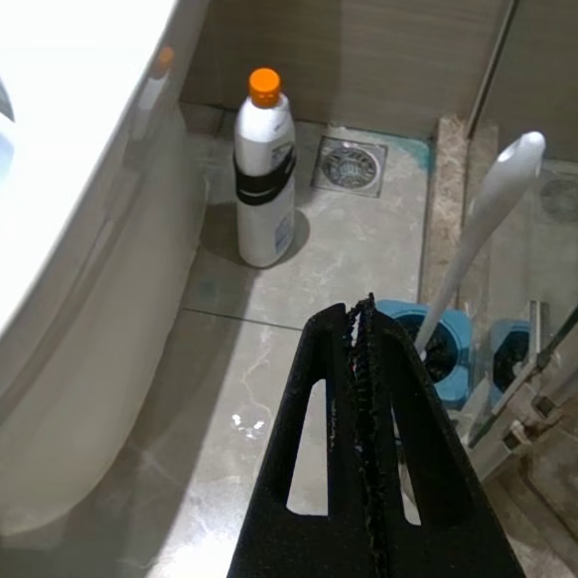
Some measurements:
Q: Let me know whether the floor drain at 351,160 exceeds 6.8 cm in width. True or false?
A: true
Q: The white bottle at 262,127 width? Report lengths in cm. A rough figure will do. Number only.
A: 7
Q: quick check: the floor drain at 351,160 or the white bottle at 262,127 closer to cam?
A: white bottle
